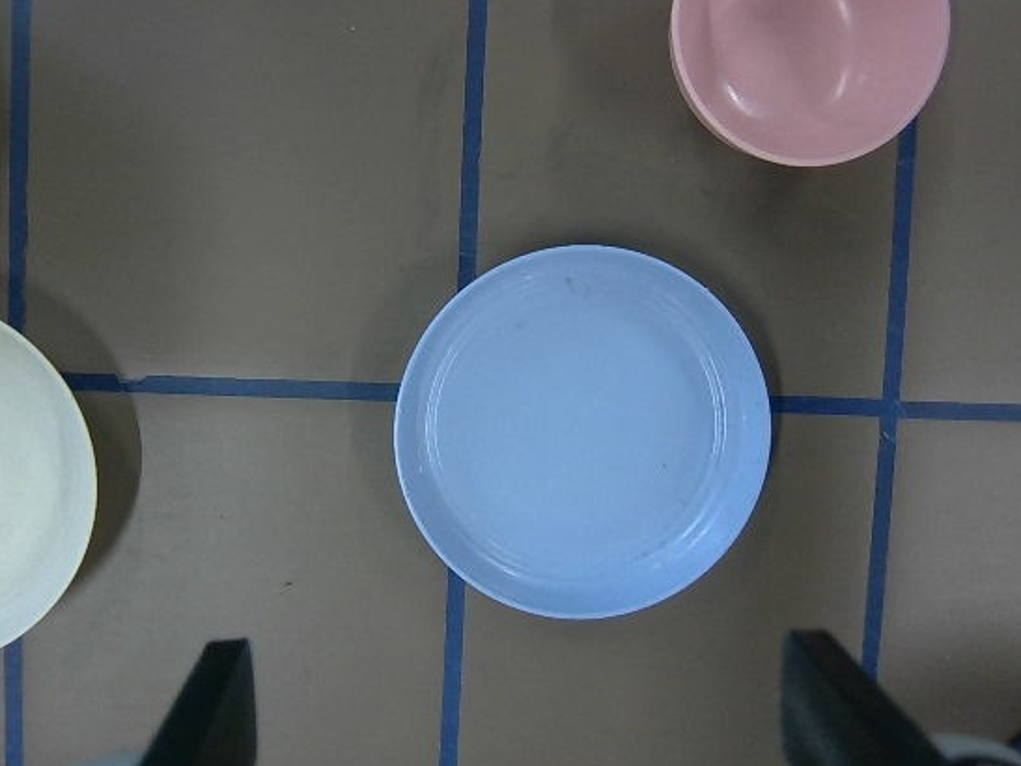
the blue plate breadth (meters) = 0.203
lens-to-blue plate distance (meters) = 0.479
